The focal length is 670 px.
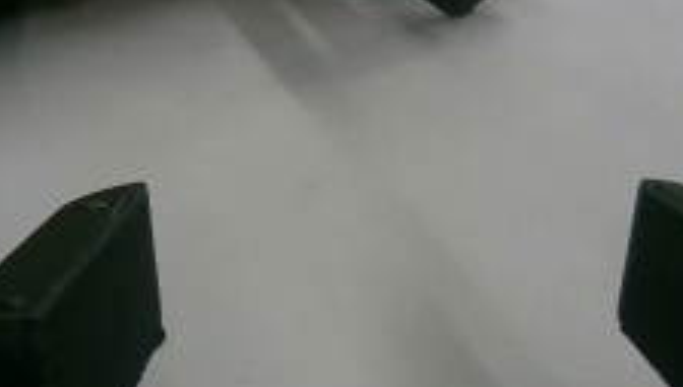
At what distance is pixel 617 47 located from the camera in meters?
0.205

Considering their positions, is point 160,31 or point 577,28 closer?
point 577,28

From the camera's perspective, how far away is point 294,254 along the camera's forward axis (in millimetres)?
186

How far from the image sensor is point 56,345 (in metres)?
0.069

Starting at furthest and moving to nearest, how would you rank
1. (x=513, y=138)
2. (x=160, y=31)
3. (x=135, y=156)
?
(x=160, y=31), (x=135, y=156), (x=513, y=138)

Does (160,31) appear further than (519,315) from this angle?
Yes

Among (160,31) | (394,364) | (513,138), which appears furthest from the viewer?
(160,31)

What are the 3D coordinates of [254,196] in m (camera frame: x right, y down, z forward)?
(-0.026, 0.001, 0.201)

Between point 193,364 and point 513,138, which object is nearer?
point 193,364

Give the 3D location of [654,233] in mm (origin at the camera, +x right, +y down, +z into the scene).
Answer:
(45, 6, 95)

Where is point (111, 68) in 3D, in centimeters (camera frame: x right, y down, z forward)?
(-8.6, -4.6, 25.1)

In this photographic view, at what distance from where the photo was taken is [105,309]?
8.2 cm

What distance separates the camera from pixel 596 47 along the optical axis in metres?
0.207

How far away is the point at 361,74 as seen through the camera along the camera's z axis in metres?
0.222

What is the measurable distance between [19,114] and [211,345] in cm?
13.1

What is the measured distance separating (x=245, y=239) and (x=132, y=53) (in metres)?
0.103

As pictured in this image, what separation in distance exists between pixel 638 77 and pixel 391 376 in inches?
4.52

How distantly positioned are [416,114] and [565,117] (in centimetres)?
4.4

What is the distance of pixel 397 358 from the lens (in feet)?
0.529

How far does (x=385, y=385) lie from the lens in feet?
0.519

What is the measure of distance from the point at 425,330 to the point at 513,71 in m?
0.090

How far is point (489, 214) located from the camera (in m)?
0.180
